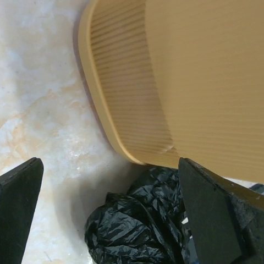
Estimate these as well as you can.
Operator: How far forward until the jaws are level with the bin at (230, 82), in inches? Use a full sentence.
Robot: In the pointing direction, the distance still to close between the jaws and the bin at (230, 82) is 1.8 in.
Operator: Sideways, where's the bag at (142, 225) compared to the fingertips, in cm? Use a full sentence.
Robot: The left-right offset of the bag at (142, 225) with respect to the end effector is 4.0 cm to the right.
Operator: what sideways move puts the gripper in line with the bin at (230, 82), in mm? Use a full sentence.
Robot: I need to move sideways to line up with the bin at (230, 82), and the move is 81 mm to the right.
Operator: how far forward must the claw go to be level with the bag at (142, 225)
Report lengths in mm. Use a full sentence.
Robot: Ignoring sideways offset, the bag at (142, 225) is ahead of the fingertips along the approach axis by 19 mm.
